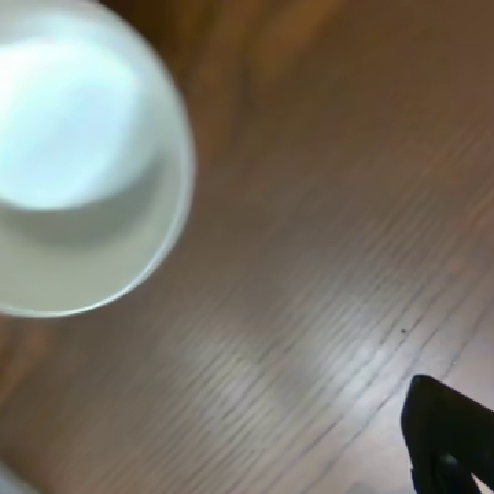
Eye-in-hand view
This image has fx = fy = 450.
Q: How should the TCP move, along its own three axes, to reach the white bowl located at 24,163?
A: left by 7.4 cm, up by 2.1 cm, forward by 12.8 cm
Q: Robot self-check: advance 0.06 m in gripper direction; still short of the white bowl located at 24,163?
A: yes
